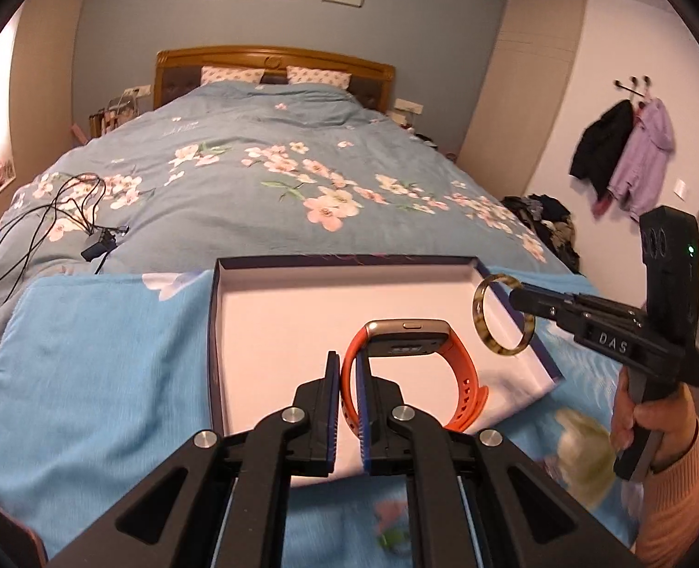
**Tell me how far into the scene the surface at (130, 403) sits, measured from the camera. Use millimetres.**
145mm

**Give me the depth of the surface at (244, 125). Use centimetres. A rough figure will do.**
79cm

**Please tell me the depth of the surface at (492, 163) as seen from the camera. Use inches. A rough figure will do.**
78in

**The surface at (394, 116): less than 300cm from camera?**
yes

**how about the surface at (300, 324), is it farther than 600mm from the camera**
no

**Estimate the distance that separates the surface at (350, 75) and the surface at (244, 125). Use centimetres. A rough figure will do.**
132cm

